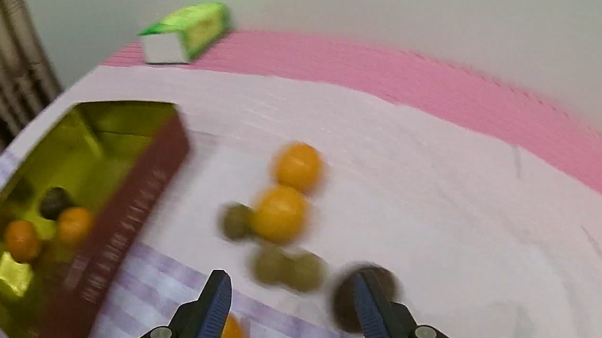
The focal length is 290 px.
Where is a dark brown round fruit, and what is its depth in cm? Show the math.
Position in the image: (236, 215)
Edges: (235, 203), (235, 240)
Apparent size = 240 - 203 = 37 px
True size ≈ 2.5 cm
Depth = focal length * true size / apparent size = 290 * 2.5 / 37 = 19.6 cm
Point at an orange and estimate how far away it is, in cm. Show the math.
Position in the image: (279, 215)
Edges: (267, 240), (292, 188)
Apparent size = sqrt((292 - 267)^2 + (240 - 188)^2) = 58 px
True size ≈ 3.7 cm
Depth = focal length * true size / apparent size = 290 * 3.7 / 58 = 18.5 cm
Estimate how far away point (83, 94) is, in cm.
38.2
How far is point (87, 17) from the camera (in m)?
0.525
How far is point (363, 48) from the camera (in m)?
0.376
